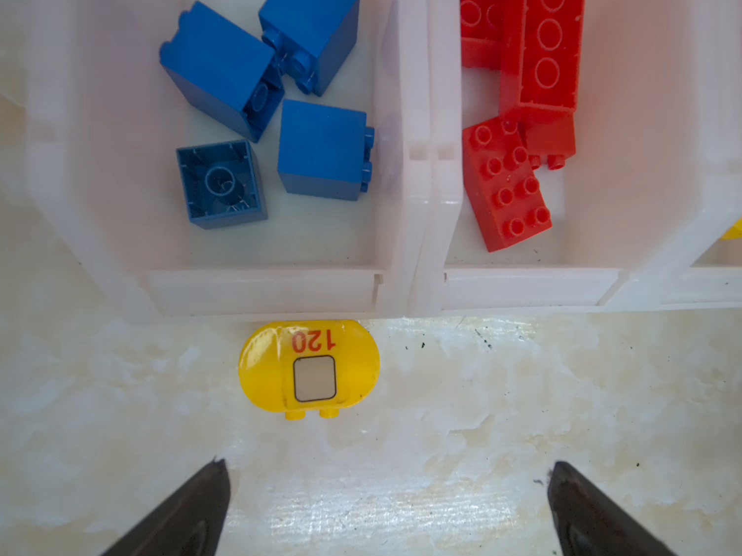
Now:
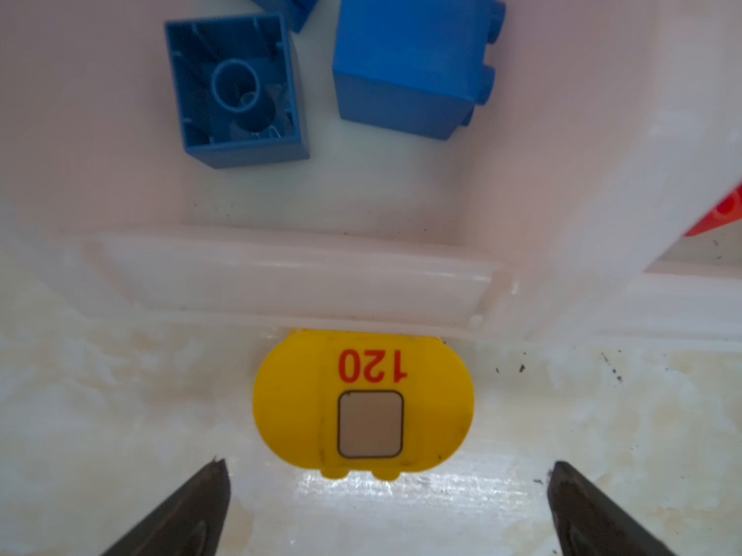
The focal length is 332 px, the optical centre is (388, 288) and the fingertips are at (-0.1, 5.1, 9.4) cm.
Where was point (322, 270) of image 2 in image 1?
[278, 281]
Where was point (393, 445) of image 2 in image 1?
[330, 390]
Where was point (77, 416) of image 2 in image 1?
[105, 410]
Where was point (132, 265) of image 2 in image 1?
[166, 288]
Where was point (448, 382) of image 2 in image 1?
[362, 347]
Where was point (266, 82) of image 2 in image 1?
[238, 175]
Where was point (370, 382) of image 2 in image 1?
[313, 351]
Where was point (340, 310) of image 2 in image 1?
[291, 307]
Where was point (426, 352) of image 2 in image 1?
[347, 329]
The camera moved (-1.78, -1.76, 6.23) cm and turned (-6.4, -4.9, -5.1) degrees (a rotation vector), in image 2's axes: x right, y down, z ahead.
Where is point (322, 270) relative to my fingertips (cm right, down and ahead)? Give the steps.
Same point in image 1: (278, 281)
Lens distortion: small
Corrected for the turn = (278, 281) rotated by (6.4, 4.9, 5.1) degrees = (310, 236)
Disparity in y = 236 - 270 = -34 px
Pixels from centre = 236 - 288 = -52 px
Depth = (focal length * move down - pixels from centre * move ahead) / disparity = (332 * (-1.76) - (-52) * 6.23) / (-34) = (-584.32 - (-323.96)) / (-34) = -260.36 / (-34) = 7.7 cm
Right of the camera = (x - centre x) * depth / focal length = (322 - 388) * 7.7 / 332 = -1.5 cm
Down from the camera = (y - centre y) * depth / focal length = (270 - 288) * 7.7 / 332 = -0.4 cm
Offset = (right, down, depth) - fingertips = (-1.5, -0.4, 7.7) - (-0.1, 5.1, 9.4) = (-1.4, -5.5, -1.7) cm
Is that point where the fingertips would close? no
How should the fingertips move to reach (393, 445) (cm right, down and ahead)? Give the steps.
Same point in image 1: (330, 390)
Lens distortion: small
Corrected for the turn = (330, 390) rotated by (6.4, 4.9, 5.1) degrees = (353, 346)
Disparity in y = 346 - 445 = -99 px
Pixels from centre = 346 - 288 = 58 px
Depth = (focal length * move down - pixels from centre * move ahead) / disparity = (332 * (-1.76) - 58 * 6.23) / (-99) = (-584.32 - 361.34) / (-99) = -945.66 / (-99) = 9.6 cm
Right of the camera ≈ 0.1 cm
Down from the camera ≈ 4.2 cm
Offset = (right, down, depth) - fingertips = (0.1, 4.2, 9.6) - (-0.1, 5.1, 9.4) = (0.2, -0.9, 0.2) cm
Is that point where the fingertips would close? maybe
